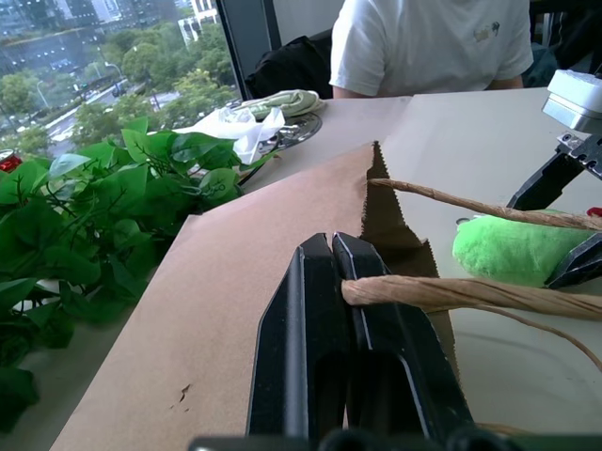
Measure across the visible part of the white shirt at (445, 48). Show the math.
Real span ≈ 47.1 cm
Edges: (332, 48), (530, 48)
Span in pixels = 530 − 332 = 198 px
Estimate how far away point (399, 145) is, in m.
0.505
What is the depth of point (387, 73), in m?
0.828
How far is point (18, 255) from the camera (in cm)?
31.9
